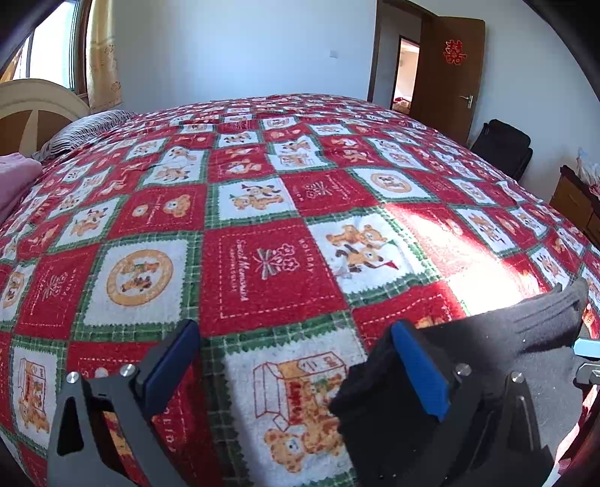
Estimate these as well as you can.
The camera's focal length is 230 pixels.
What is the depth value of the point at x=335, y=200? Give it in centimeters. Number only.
22.3
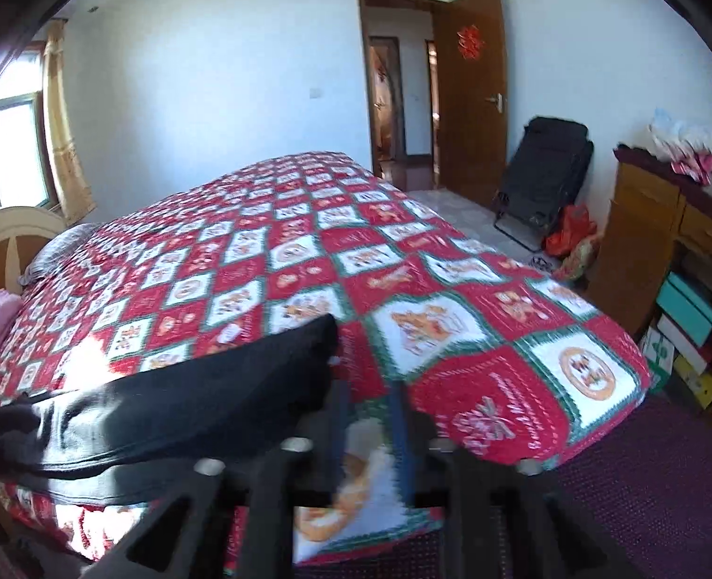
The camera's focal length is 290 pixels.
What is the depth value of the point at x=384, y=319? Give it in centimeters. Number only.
22.7
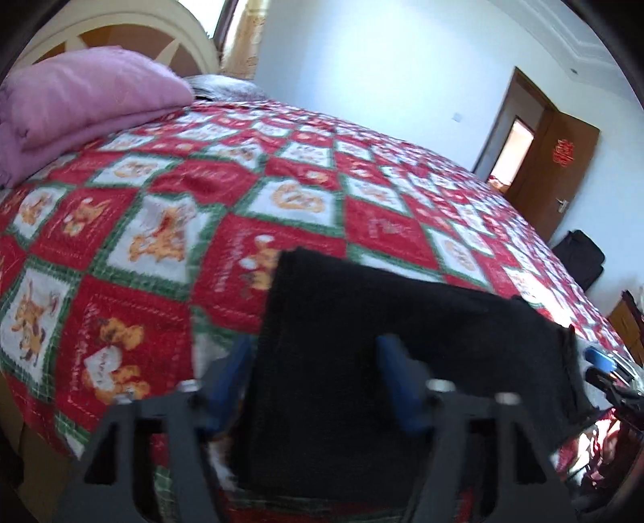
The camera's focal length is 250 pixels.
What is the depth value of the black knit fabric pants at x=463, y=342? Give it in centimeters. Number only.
13.5
